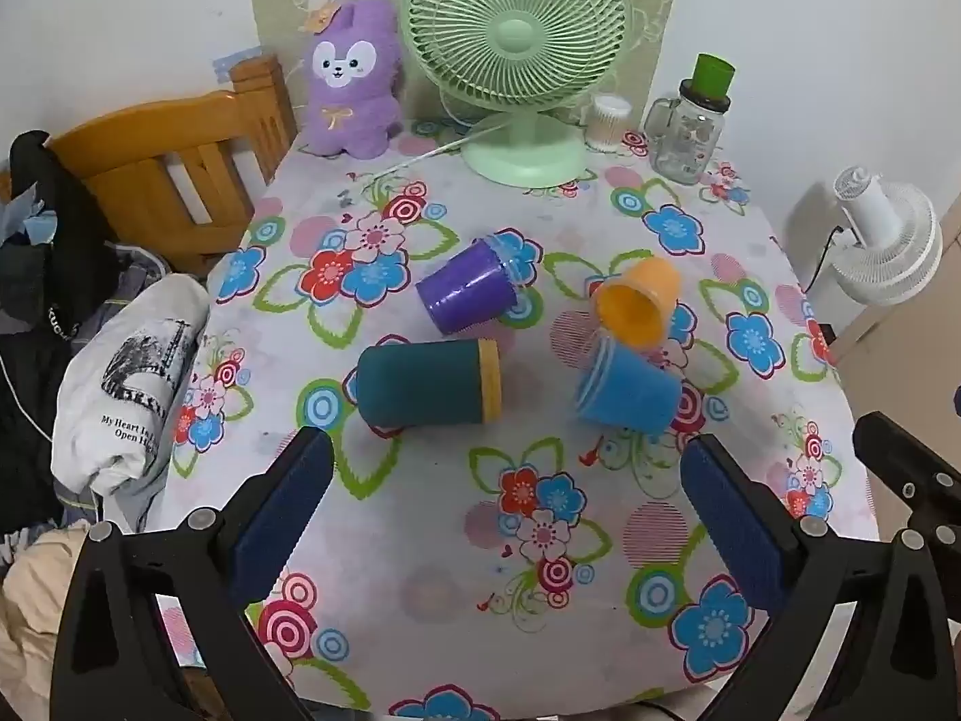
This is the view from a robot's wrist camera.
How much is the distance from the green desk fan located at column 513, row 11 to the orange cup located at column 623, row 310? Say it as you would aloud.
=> Twenty-nine centimetres
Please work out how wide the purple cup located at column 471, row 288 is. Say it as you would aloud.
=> Eight centimetres
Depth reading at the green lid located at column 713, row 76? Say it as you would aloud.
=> Forty-two centimetres
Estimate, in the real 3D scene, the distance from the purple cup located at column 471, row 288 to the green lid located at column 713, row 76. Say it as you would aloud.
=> Forty-one centimetres
